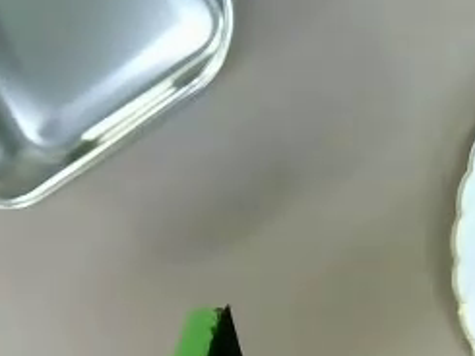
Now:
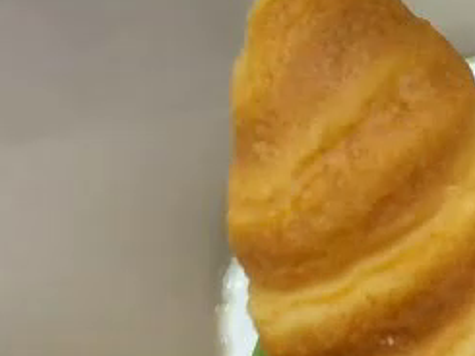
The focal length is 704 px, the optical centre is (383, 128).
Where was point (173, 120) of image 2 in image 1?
[363, 171]
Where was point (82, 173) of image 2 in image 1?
[299, 249]
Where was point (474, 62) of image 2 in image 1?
out of view
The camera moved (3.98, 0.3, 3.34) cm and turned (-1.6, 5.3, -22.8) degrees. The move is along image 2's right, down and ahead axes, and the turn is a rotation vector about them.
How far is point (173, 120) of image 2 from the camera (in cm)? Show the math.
Match in image 1: (363, 171)
Lens distortion: too large to triangulate
Depth ~ 26.0 cm
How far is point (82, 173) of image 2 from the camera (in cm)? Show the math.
Match in image 1: (299, 249)
Lens distortion: too large to triangulate
Depth ~ 25.9 cm
